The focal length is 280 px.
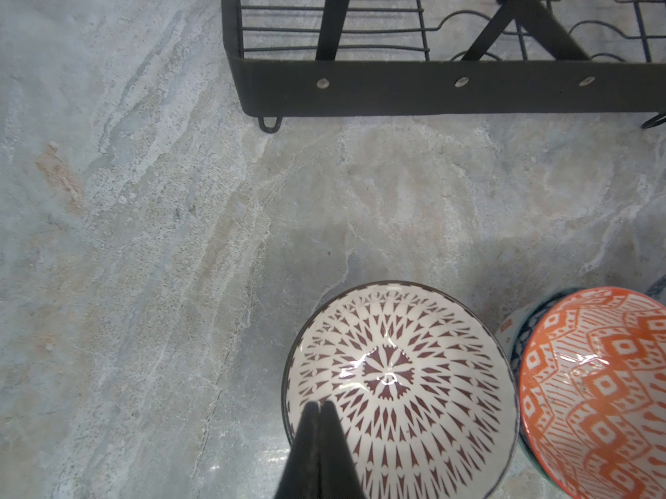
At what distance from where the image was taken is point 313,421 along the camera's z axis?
0.081 meters

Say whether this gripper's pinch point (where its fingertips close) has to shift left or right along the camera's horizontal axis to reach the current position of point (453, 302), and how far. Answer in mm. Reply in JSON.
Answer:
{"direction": "right", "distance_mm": 70}

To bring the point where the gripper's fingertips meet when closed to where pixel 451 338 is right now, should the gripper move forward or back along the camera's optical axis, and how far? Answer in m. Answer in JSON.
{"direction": "forward", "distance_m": 0.074}

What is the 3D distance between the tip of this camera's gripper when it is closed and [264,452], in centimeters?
13.7

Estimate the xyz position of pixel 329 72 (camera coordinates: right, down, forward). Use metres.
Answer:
(-0.003, -0.100, 0.172)

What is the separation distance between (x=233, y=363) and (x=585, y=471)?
0.777 feet

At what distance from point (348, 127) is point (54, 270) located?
0.246 meters

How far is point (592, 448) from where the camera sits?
0.633 ft

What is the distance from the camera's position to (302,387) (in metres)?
0.157

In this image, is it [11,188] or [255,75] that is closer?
[255,75]

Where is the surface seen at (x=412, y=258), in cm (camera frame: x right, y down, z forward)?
(6.5, 0.7, 23.4)

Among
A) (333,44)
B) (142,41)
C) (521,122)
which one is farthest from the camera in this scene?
(521,122)

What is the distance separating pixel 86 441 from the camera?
17.8 centimetres

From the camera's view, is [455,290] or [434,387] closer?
[434,387]

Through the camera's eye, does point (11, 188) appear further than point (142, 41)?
No

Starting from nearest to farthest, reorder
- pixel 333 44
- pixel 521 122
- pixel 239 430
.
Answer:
1. pixel 333 44
2. pixel 239 430
3. pixel 521 122

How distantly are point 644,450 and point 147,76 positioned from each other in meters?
0.427

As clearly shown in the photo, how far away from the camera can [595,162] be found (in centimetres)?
27.7

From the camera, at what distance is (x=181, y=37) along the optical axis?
23.3 centimetres

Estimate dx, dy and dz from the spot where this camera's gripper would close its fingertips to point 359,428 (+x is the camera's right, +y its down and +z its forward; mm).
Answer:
(22, 52, 81)

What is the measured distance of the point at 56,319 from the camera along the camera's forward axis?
18.6 centimetres

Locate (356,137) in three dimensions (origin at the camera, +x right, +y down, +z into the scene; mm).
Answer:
(19, -90, 243)

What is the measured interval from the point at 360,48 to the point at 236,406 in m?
0.294

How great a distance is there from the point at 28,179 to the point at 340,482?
0.926 feet

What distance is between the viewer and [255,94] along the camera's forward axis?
183 millimetres

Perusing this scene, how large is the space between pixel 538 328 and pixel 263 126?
0.227 m

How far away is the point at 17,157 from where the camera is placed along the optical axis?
0.198 m
